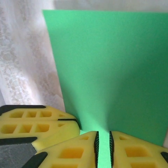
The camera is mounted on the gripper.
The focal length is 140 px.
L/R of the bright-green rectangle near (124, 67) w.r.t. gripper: Right
